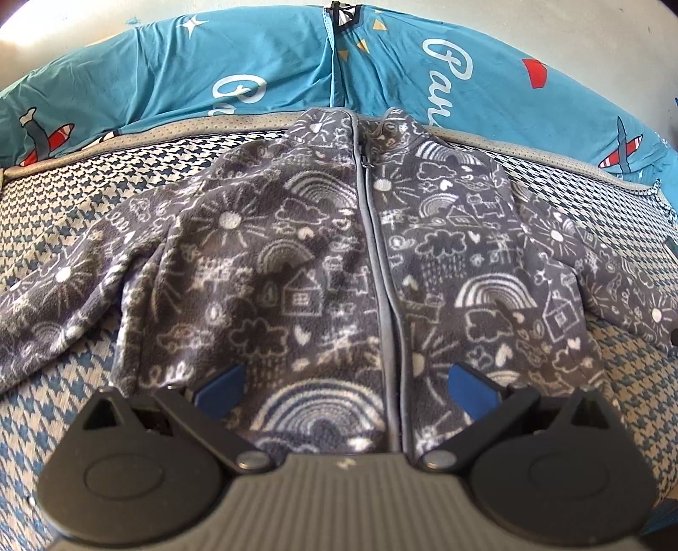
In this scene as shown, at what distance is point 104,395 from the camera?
0.07 metres

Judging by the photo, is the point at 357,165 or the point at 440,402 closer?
the point at 440,402

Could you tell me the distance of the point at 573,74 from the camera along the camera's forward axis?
410 mm

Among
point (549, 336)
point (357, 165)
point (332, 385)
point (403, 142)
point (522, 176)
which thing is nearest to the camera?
point (332, 385)

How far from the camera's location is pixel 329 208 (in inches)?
10.08

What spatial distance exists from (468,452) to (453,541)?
0.086 feet

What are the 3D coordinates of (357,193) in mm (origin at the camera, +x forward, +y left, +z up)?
(271, -10, 88)

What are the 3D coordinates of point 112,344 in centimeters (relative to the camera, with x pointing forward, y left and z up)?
(17.8, 16.6, -3.6)

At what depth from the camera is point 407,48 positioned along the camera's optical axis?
342 mm

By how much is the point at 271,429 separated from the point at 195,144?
348mm

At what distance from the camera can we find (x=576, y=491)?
40 mm

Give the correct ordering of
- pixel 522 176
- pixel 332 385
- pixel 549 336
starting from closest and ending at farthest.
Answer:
pixel 332 385
pixel 549 336
pixel 522 176

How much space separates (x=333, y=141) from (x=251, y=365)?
227mm

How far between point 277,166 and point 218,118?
0.19 m

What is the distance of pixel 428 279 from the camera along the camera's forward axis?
0.23m

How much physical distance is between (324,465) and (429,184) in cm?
29.2

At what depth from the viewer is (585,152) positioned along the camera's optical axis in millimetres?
453

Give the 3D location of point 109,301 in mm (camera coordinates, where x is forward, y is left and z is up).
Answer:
(175, 165, -6)

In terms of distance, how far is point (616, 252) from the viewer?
0.32 metres

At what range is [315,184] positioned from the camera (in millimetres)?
261

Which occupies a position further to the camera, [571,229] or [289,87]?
[289,87]

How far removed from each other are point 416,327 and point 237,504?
0.16 metres
